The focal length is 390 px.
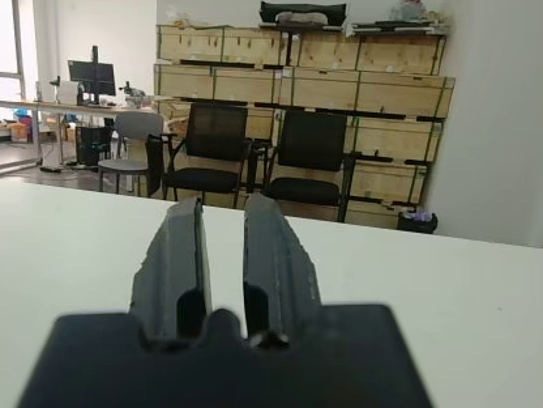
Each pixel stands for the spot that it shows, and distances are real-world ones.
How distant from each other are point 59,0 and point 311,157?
152.99 inches

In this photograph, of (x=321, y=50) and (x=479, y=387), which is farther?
(x=321, y=50)

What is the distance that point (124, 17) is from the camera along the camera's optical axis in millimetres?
4414

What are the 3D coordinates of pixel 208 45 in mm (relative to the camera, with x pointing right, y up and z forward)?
(-499, 1243, 3066)

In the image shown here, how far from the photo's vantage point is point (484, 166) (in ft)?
8.10

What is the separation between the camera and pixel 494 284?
1.552 ft

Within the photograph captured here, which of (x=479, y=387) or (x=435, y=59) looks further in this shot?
(x=435, y=59)

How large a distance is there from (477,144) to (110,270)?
8.439 feet

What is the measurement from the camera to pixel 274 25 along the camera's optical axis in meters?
2.88

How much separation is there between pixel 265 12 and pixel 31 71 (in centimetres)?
355.8

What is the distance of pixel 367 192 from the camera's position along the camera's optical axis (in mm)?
2897

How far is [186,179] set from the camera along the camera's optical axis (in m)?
2.78

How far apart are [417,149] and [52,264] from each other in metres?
2.73

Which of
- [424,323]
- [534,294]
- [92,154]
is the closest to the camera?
[424,323]

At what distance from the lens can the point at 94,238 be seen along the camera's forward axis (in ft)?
1.59

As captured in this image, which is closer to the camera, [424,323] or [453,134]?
[424,323]

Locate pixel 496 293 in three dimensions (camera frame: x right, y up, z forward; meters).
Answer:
(0.246, -0.099, 0.448)

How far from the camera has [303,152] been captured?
2.90 metres

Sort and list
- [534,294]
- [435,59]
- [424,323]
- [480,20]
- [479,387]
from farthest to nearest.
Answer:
[435,59] > [480,20] > [534,294] > [424,323] > [479,387]

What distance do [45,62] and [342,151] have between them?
410.0 centimetres

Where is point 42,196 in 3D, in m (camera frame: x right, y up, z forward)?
(-0.402, 0.013, 0.645)

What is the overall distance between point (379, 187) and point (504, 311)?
99.63 inches

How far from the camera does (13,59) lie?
4.70 metres
